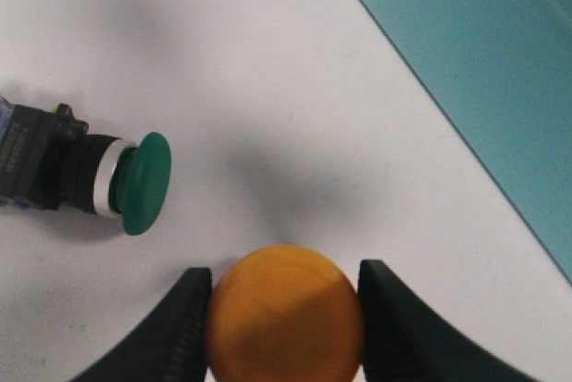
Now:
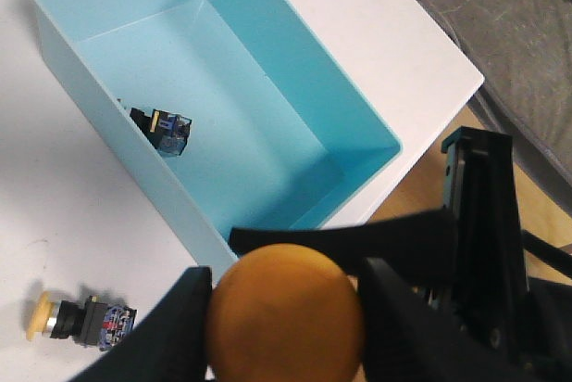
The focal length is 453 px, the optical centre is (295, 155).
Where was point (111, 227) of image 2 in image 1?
[431, 265]
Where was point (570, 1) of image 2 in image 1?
out of view
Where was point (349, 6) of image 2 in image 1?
out of view
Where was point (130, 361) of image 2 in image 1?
on the gripper
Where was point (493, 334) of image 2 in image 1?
out of view
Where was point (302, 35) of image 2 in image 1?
out of view
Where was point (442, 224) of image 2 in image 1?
moved
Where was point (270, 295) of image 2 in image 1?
moved
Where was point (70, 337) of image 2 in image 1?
out of view
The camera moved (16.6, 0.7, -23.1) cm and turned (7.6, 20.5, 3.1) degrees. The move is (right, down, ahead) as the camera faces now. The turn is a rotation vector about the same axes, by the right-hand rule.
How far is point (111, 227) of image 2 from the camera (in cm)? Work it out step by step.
Same point in image 1: (431, 265)
Lens distortion: small
Without the rotation = (431, 265) rotated by (-7.6, -20.5, -3.1) degrees = (274, 322)
Disparity in x = 274 - 111 = 163 px
Pixels from centre = 274 - 295 = -21 px
Depth = (focal length * move right - pixels from centre * move ahead) / disparity = (453 * 16.6 - (-21) * (-23.1)) / 163 = (7519.8 - 485.1) / 163 = 7034.7 / 163 = 43.2 cm
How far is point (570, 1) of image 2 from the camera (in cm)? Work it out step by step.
Same point in image 1: out of view, so can't triangulate
Estimated depth ≈ 121.9 cm
